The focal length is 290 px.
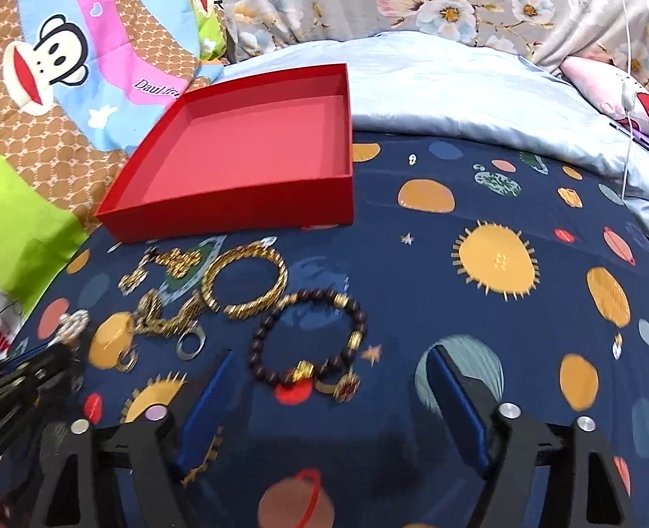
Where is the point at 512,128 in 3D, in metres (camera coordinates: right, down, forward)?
(0.235, -0.175, 0.288)

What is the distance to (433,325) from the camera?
156mm

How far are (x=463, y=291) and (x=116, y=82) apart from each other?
644mm

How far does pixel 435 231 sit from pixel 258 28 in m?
1.136

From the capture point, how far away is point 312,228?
221mm

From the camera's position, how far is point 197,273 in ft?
0.671

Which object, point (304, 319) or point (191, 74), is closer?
point (304, 319)

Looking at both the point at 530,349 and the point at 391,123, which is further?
the point at 391,123

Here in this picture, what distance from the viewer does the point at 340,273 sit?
0.188m

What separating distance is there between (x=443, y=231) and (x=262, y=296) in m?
0.137

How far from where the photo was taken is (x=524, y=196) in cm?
23.5

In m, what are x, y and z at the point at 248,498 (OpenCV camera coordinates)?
(-0.037, 0.108, 0.101)

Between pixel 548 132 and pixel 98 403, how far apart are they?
552 mm

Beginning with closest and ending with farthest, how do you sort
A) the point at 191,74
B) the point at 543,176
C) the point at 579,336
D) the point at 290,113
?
the point at 579,336, the point at 543,176, the point at 290,113, the point at 191,74

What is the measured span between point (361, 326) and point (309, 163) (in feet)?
0.586

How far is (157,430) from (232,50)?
114.5 centimetres

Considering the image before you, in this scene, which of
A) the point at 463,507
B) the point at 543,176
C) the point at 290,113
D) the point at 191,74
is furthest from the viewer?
the point at 191,74

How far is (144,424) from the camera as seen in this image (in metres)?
0.063

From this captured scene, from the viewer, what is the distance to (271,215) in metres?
0.214

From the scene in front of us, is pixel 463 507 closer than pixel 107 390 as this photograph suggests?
Yes

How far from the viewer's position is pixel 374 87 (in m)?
0.395

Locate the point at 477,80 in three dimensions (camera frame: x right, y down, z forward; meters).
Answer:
(0.327, -0.404, 0.486)

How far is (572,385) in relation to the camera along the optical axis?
11.2 cm
